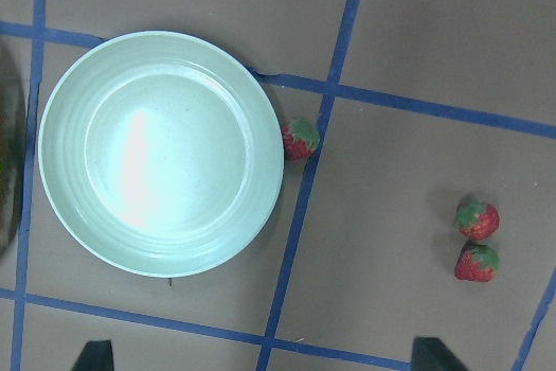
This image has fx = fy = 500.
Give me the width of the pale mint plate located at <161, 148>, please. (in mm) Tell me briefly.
Maybe 194 mm.
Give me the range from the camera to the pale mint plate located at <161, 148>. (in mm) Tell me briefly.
Roughly 411 mm from the viewpoint.
